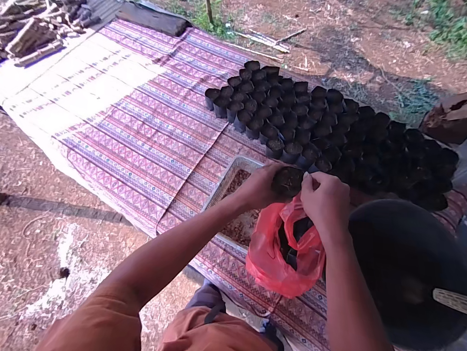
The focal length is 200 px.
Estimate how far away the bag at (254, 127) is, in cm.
81.9
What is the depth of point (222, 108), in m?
0.833
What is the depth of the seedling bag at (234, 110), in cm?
84.8
